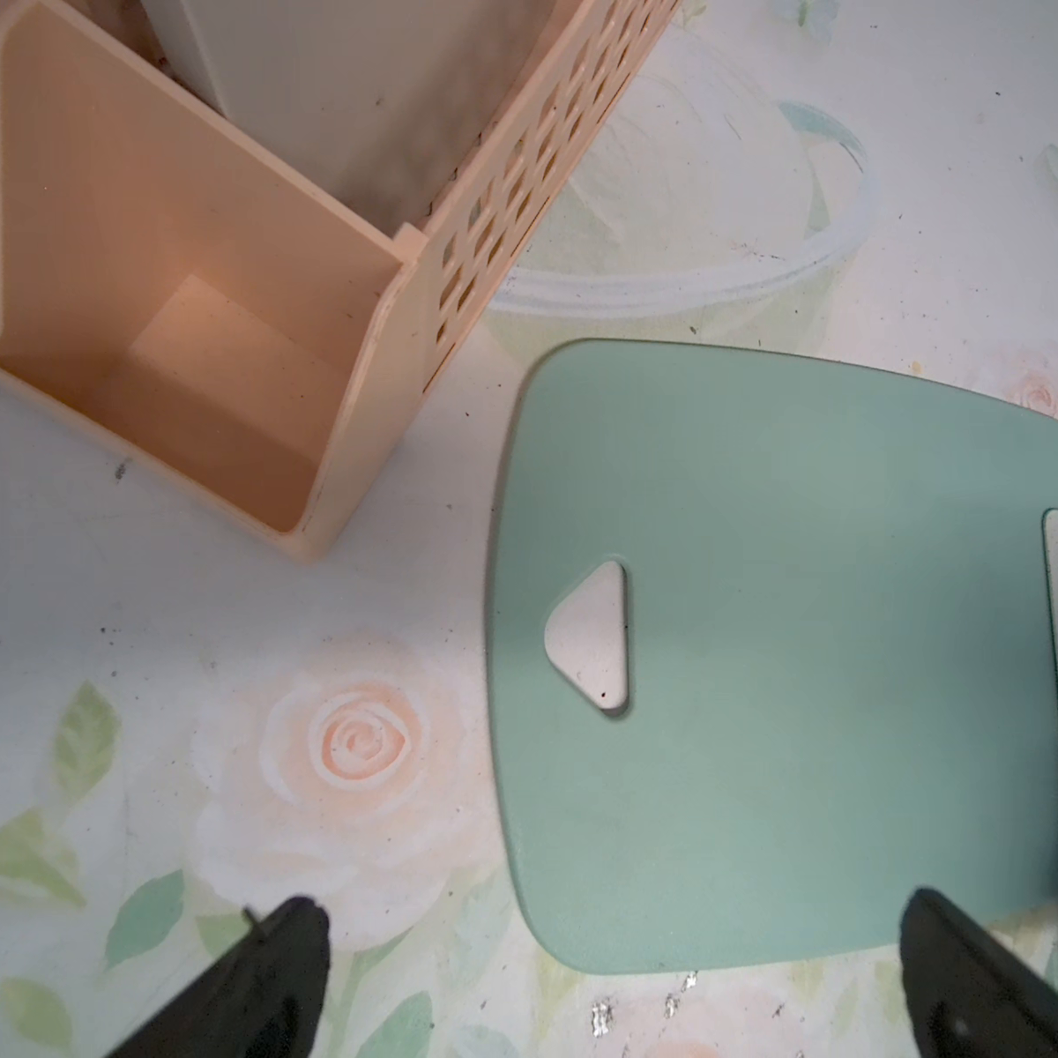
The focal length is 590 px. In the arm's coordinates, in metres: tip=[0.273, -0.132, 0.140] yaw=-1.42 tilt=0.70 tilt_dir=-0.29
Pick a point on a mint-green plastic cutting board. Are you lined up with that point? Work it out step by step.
Mint-green plastic cutting board: pixel (827, 762)
Where the gripper would land if lowered vertically: (495, 752)
Offset right in the picture ≈ 0.144 m
Offset up in the picture ≈ -0.012 m
Picture right, in the arm's axes = (cos(yaw), sin(yaw)) = (cos(-1.42), sin(-1.42)) = (0.150, -0.989)
Picture up, in the arm's axes = (-sin(yaw), cos(yaw)) = (0.989, 0.150)
Move = offset right × picture right + offset up × picture up = 0.144 × (0.150, -0.989) + (-0.012) × (0.989, 0.150) = (0.010, -0.144) m
New position = tip + move = (0.273, -0.132) + (0.010, -0.144) = (0.283, -0.276) m
Distance to move = √(0.010² + (-0.144)²) = 0.144 m
Lined up (within 0.02 m)? 0.144 ≥ 0.02, so no
